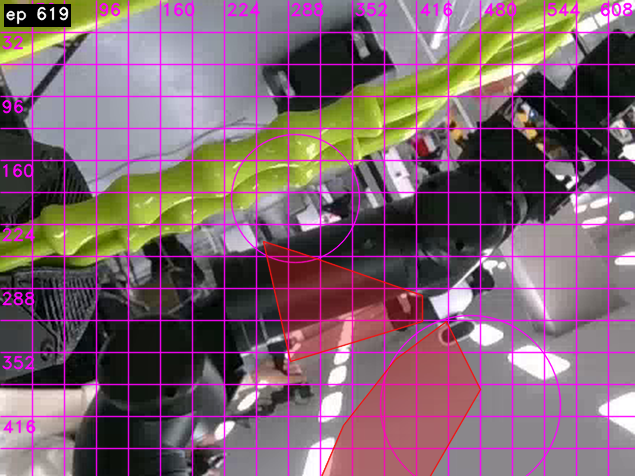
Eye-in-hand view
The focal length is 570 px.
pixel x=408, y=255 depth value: 442 millimeters
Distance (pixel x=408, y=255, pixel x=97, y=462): 269 millimeters
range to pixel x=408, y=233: 443 millimeters
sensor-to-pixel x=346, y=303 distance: 441 millimeters
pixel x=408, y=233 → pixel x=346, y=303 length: 72 millimeters
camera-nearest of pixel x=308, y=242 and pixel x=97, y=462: pixel x=97, y=462
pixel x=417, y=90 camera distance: 178 millimeters
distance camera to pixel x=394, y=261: 439 millimeters
